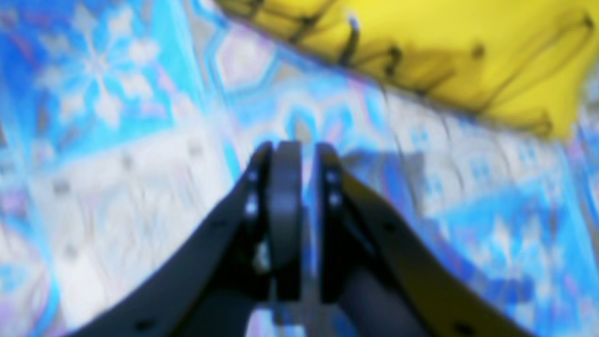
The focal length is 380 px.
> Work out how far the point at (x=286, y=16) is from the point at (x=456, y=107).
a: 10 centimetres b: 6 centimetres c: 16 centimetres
a: 10 centimetres
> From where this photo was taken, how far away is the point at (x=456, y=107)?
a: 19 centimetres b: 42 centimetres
a: 19 centimetres
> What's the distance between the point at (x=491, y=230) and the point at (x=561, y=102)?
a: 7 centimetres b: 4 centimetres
a: 7 centimetres
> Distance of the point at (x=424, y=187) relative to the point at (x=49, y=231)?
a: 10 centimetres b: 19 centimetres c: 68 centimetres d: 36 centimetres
b: 19 centimetres
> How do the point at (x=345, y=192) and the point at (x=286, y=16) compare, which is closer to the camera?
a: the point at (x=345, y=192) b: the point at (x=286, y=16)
a: the point at (x=345, y=192)
